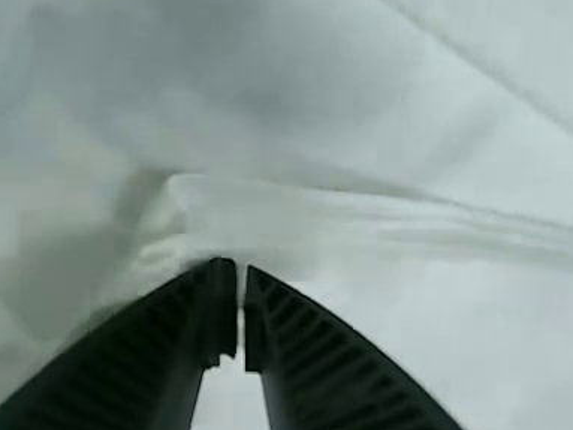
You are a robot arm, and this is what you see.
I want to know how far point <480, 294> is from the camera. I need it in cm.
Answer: The depth is 14.7 cm.
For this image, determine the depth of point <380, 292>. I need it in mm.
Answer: About 144 mm.
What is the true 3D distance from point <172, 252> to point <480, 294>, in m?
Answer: That's roughly 0.066 m.
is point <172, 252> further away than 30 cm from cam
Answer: no
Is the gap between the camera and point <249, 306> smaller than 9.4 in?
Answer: yes
